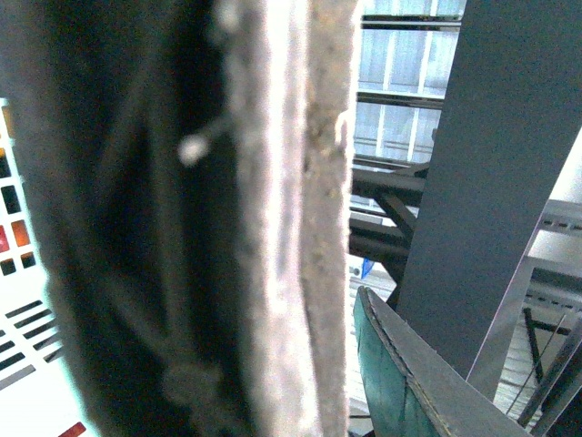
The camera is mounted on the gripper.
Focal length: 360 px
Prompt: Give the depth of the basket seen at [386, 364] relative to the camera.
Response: Approximately 0.077 m

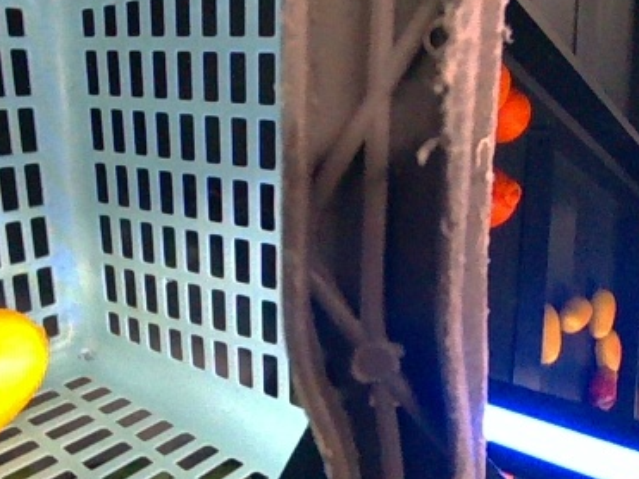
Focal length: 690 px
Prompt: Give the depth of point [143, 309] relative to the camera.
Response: Approximately 0.345 m

